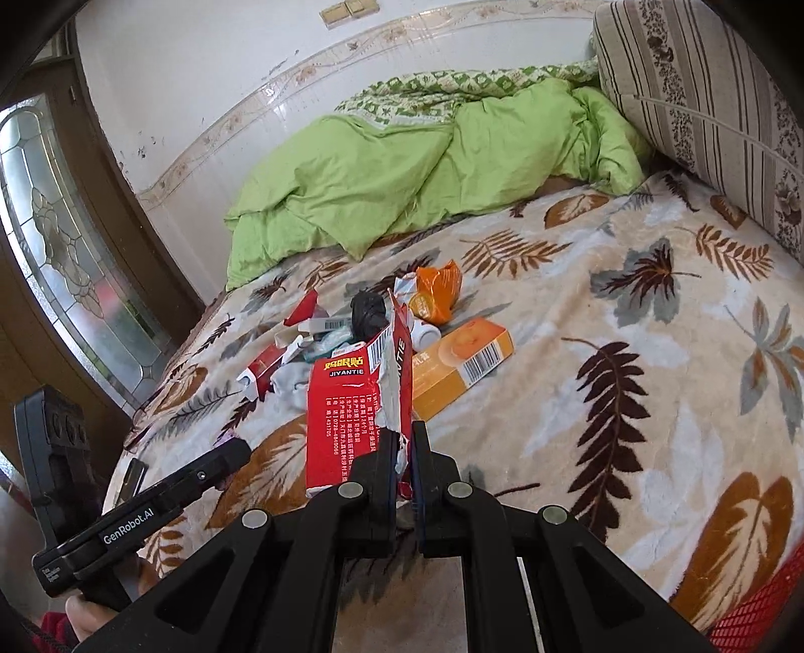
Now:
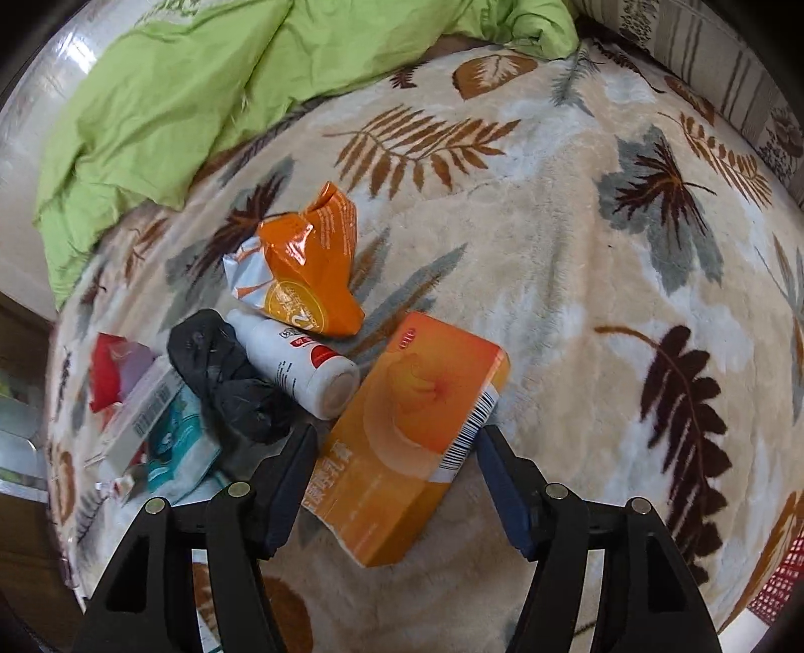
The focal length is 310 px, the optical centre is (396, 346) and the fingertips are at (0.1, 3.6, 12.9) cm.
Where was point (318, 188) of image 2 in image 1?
[447, 262]
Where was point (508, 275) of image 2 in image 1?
[525, 315]
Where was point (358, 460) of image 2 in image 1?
[430, 359]
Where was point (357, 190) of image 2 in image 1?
[468, 272]
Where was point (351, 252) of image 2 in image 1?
[455, 295]
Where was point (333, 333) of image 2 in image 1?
[436, 321]
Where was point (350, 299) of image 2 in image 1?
[449, 312]
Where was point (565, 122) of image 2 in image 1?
[587, 240]
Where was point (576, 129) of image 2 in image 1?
[592, 244]
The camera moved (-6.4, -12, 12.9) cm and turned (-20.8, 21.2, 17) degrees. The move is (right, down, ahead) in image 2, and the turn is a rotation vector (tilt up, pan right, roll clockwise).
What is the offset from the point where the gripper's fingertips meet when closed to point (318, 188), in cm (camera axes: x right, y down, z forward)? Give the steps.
In image 1: (447, 262)
Lens distortion: too large to triangulate
Depth ≈ 21.3 cm
Right of the camera ≈ -6.1 cm
Down from the camera ≈ -12.4 cm
Offset = (right, down, depth) − fingertips = (-6.1, -12.4, 21.3) − (0.1, 3.6, 12.9) = (-6.2, -16.0, 8.4) cm
Would closing now pinch that exact spot? no
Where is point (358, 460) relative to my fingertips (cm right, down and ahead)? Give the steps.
In image 1: (430, 359)
Lens distortion: small
Without the rotation = (430, 359) rotated by (20.8, -21.2, -17) degrees = (297, 249)
Shift in y = 249 − 460 = -211 px
Pixels from centre = 249 − 346 = -97 px
Depth = (focal length × move down − pixels from centre × move ahead) ÷ shift = (310 × (-12) − (-97) × 12.9) ÷ (-211) = (-3720 − (-1251.3)) ÷ (-211) = -2468.7 ÷ (-211) = 11.7 cm
Right of the camera ≈ -1.5 cm
Down from the camera ≈ 4.5 cm
Offset = (right, down, depth) − fingertips = (-1.5, 4.5, 11.7) − (0.1, 3.6, 12.9) = (-1.6, 0.9, -1.2) cm
Would closing now pinch that exact spot? yes
